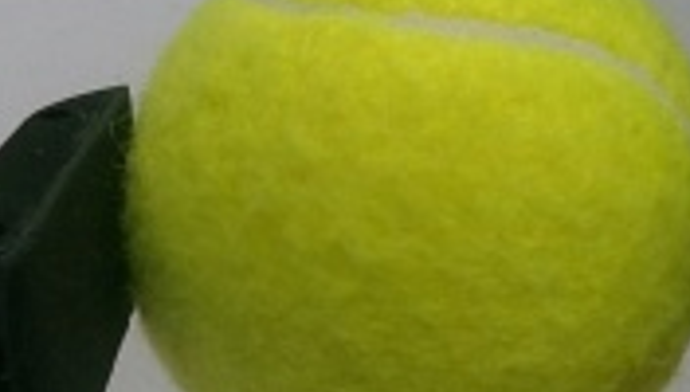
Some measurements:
depth at the tennis ball at column 425, row 201	8 cm
camera depth of point column 139, row 13	28 cm
point column 299, row 162 distance from lens	8 cm
range to point column 601, row 366	9 cm
